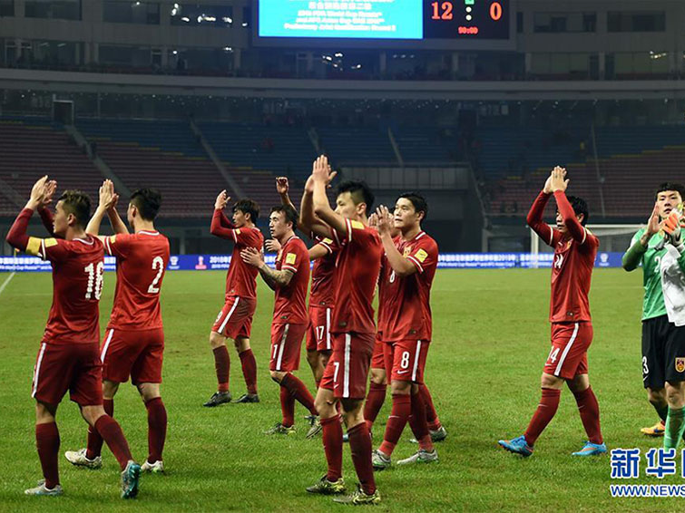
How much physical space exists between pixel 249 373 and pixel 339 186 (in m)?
5.45

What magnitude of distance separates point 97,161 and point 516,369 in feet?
156

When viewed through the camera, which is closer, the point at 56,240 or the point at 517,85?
the point at 56,240

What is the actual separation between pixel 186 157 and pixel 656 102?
3241cm

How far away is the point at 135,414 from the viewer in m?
12.3

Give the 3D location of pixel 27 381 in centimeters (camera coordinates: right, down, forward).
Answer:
(-483, 191, 1519)

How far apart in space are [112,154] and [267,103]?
11.9m

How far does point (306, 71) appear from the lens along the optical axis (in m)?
65.3

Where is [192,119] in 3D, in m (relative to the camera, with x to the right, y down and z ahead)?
(-10.00, -9.18, 66.06)

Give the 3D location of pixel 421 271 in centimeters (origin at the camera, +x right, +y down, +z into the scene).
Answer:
(74, 14, 924)

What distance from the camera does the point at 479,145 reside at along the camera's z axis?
6464 cm

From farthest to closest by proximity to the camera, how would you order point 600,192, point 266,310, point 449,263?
1. point 600,192
2. point 449,263
3. point 266,310

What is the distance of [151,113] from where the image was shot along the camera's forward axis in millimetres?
65765

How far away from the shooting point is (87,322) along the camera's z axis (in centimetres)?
858

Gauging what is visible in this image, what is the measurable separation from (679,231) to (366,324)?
2811 millimetres

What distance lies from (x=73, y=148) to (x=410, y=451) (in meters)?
53.7

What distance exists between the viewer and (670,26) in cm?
6556

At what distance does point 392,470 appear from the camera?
9.33 m

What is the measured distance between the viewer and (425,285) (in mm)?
9628

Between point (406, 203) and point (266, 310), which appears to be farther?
point (266, 310)

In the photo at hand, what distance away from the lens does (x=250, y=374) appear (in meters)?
13.4

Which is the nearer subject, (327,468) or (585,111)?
(327,468)

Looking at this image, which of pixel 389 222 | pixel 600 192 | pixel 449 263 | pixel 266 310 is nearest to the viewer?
pixel 389 222
